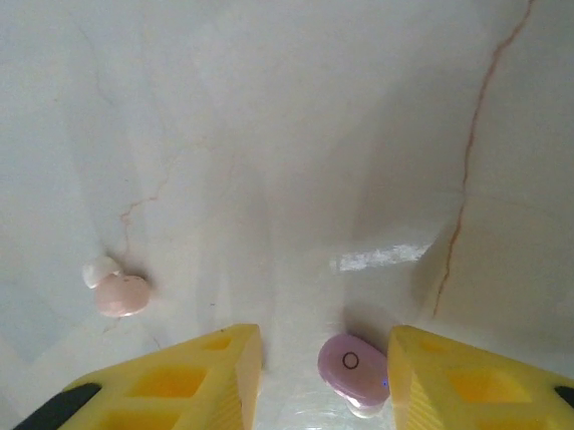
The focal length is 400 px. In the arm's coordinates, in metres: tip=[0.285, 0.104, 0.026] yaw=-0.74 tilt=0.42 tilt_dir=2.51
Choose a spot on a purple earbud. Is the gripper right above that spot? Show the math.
Purple earbud: at (352, 369)
Spot straight below the gripper: (348, 299)
Offset right in the picture ~ 0.006 m
Offset up in the picture ~ -0.014 m
Picture right, in the arm's axes = (cos(yaw), sin(yaw)) = (cos(-0.74), sin(-0.74)) = (0.738, -0.674)
Picture up, in the arm's axes = (-sin(yaw), cos(yaw)) = (0.674, 0.738)
Move = offset right * picture right + offset up * picture up = 0.006 * (0.738, -0.674) + (-0.014) * (0.674, 0.738) = (-0.005, -0.014) m
Goal = tip + move = (0.285, 0.104) + (-0.005, -0.014) = (0.280, 0.090) m
Length of the move = sqrt((-0.005)**2 + (-0.014)**2) = 0.015 m
Lined up (within 0.02 m)? 0.015 < 0.02, so yes
